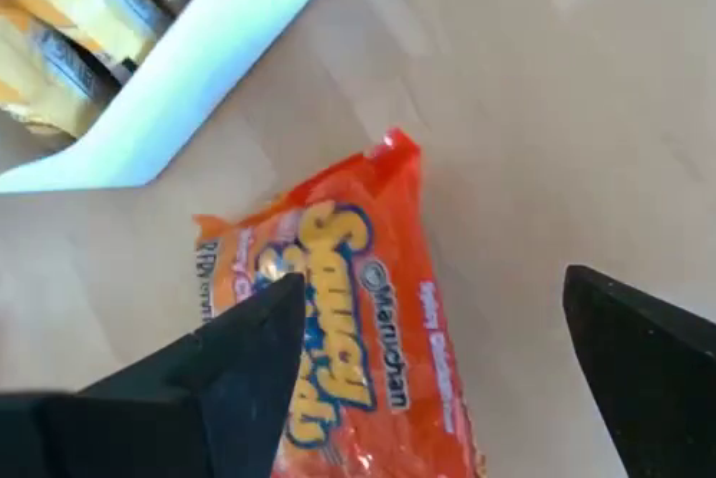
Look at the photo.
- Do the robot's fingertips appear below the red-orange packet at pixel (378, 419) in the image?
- No.
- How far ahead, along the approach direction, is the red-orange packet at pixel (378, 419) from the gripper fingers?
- Approx. 0.022m.
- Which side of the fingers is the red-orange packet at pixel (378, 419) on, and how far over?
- 0.013m left to line up with the red-orange packet at pixel (378, 419).
